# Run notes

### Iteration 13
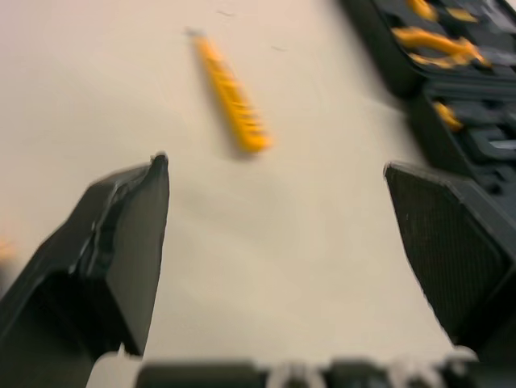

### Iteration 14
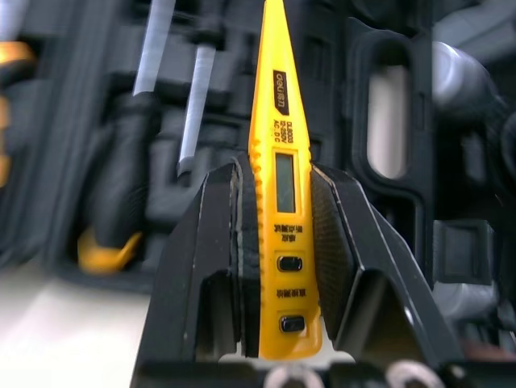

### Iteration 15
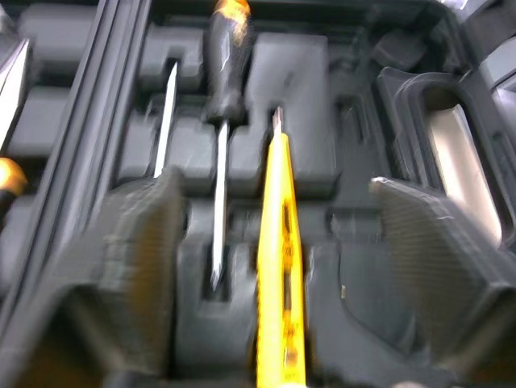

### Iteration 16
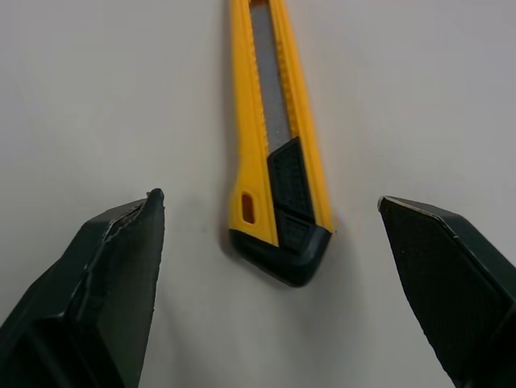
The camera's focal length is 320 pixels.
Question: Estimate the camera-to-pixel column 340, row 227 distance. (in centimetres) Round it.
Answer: Somewhere near 12 centimetres.

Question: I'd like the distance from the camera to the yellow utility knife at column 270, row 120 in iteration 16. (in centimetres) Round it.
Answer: Approximately 13 centimetres.

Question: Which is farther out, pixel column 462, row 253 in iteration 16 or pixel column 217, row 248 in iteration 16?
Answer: Pixel column 217, row 248 in iteration 16 is the farther one.

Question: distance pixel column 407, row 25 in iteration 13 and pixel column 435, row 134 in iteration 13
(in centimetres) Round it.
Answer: approx 14 centimetres

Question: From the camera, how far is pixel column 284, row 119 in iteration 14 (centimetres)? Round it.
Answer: Roughly 9 centimetres.

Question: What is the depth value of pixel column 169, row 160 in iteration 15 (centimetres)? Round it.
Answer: Depth: 13 centimetres.

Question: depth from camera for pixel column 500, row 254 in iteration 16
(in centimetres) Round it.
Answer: Somewhere near 6 centimetres.

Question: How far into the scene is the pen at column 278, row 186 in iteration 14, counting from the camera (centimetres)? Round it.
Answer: About 8 centimetres from the camera.

